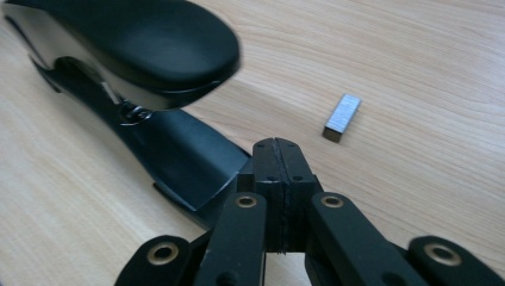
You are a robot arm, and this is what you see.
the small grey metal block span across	0.5 inches.
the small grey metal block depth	6.9 inches.
